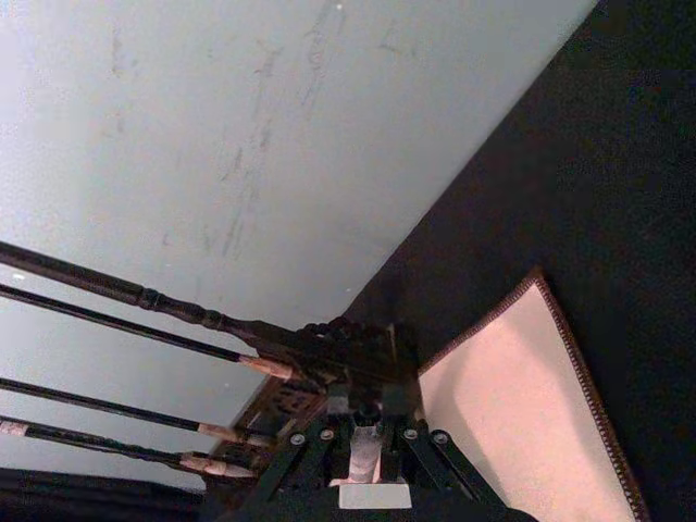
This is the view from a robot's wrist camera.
Work out how far the wide off-white paper at (510, 381) is from the camera's viewpoint. I need it in centimeters. -> approx. 24.6 cm
Quick one: depth of point (112, 311) (centimeters)? -> approx. 53.8 cm
Measure the straight-line distance from the wide off-white paper at (510, 381) to point (296, 168). I need it in centimeters. -> approx. 25.1 cm
Could you work out the distance between point (614, 270) and point (112, 311) (centimeters)? -> approx. 54.2 cm
Which is at a greater distance from the camera, point (338, 235) or point (656, 272)? -> point (338, 235)
How far is point (94, 213) from me, looking through this camera (centimeters)? -> approx. 42.3 cm
the depth at point (243, 49) (centimeters)? -> approx. 31.4 cm
